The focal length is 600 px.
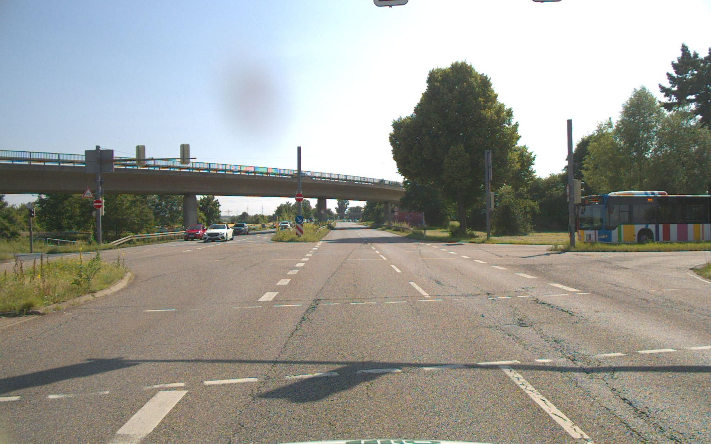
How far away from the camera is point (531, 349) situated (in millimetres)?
7193

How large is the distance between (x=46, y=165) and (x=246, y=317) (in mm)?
51017

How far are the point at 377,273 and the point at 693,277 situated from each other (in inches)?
338

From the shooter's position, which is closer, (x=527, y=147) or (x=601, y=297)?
(x=601, y=297)

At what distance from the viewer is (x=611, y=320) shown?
30.2ft

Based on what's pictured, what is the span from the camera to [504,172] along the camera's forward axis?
49.7 metres

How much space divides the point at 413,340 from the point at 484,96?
154 feet

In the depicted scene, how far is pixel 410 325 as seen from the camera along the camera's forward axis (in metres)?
8.79

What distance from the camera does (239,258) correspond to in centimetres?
2496

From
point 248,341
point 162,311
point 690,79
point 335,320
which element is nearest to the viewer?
point 248,341

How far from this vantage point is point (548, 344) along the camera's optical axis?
7.55 meters

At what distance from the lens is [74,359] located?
6570 mm

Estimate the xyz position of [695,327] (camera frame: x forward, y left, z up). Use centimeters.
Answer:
(860, -481, -150)

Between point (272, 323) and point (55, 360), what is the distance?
3.12 metres

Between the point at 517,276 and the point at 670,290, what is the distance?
4269 mm

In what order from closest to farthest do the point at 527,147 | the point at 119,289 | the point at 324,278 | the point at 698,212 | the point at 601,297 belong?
the point at 601,297 → the point at 119,289 → the point at 324,278 → the point at 698,212 → the point at 527,147

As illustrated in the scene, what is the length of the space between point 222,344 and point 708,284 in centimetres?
1228

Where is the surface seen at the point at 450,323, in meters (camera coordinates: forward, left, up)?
(9.01, -1.35, -1.51)

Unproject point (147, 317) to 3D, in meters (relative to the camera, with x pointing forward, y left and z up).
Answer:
(9.40, 3.36, -1.49)

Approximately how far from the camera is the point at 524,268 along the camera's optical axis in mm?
18904

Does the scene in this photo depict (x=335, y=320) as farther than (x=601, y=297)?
No

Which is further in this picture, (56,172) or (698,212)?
(56,172)

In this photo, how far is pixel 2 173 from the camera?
51.4 meters
